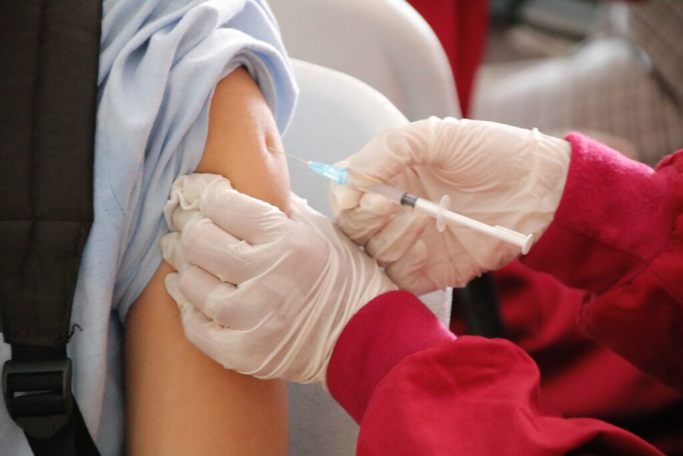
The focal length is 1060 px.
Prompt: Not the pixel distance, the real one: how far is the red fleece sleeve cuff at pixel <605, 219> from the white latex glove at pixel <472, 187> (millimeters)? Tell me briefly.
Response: I'd say 80 millimeters.

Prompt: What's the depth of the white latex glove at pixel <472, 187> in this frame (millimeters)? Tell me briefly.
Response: I'd estimate 634 millimeters.

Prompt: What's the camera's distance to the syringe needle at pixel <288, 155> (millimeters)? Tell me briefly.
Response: I'd say 602 millimeters.

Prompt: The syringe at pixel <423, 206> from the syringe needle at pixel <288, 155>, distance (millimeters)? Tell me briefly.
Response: My estimate is 85 millimeters.

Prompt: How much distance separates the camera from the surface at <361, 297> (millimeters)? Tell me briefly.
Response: The surface at <361, 297> sits about 585 millimeters away.

